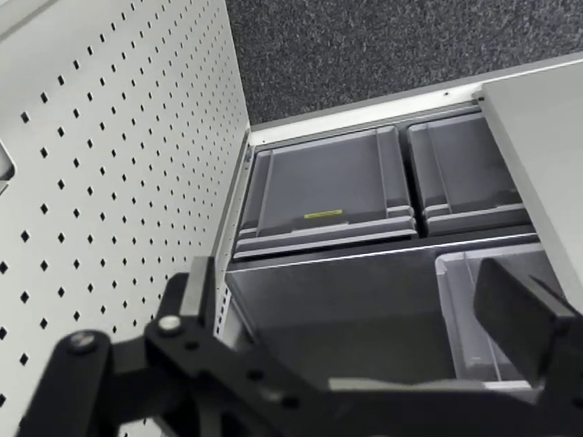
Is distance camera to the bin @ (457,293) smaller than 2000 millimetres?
Yes
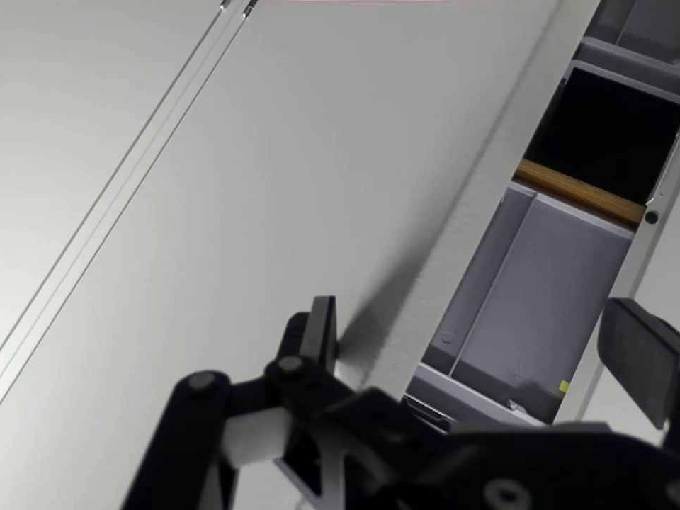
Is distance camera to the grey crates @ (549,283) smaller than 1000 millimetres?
Yes
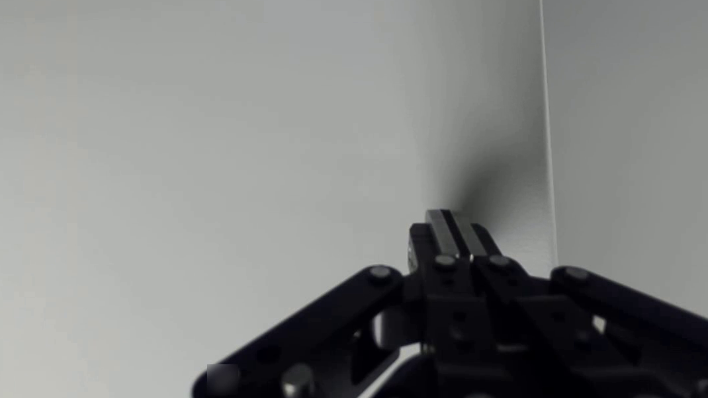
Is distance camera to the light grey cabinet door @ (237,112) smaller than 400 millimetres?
No
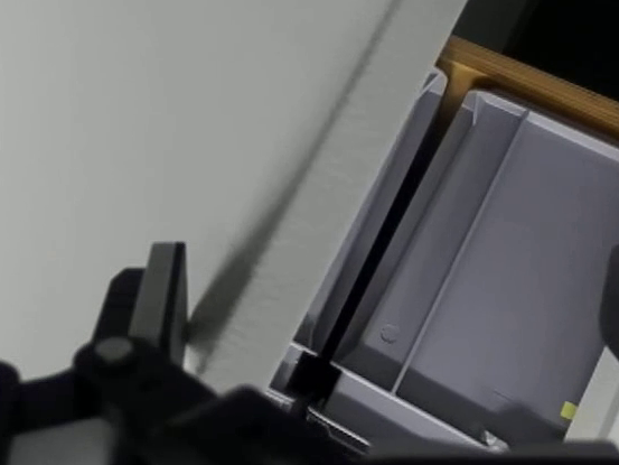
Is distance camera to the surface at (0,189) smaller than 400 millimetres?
No
